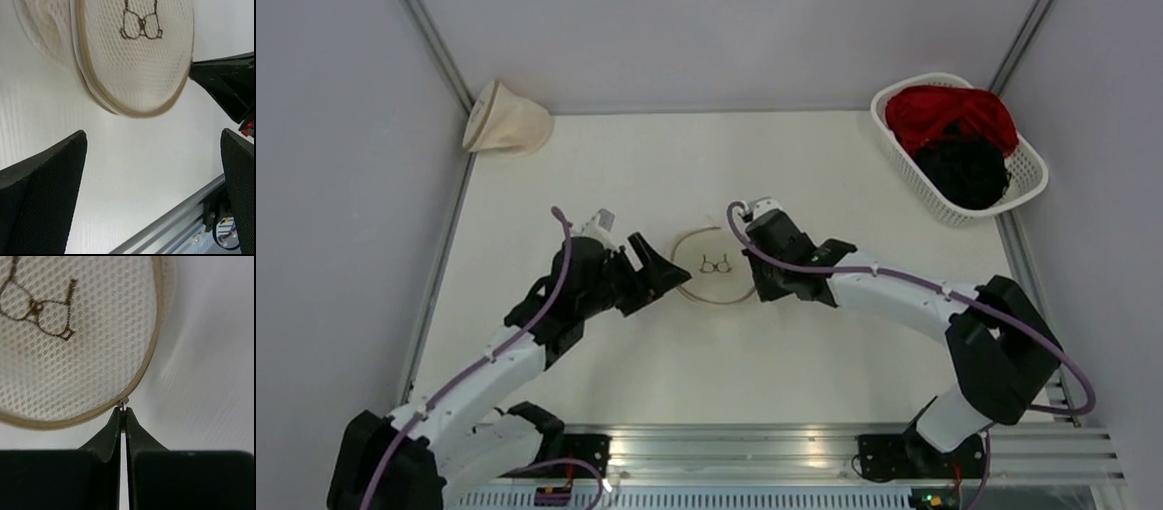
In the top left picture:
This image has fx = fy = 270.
Input: fingers to the bag at pixel (130, 24) how far
Round it.
Output: about 10 centimetres
